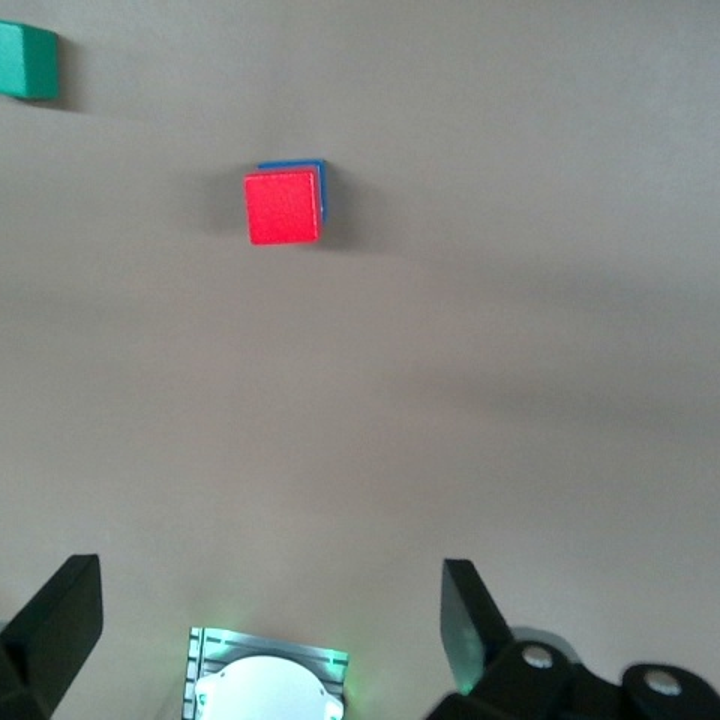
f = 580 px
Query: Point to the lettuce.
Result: no lettuce visible
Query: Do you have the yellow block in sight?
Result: no
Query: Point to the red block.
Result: <282, 204>
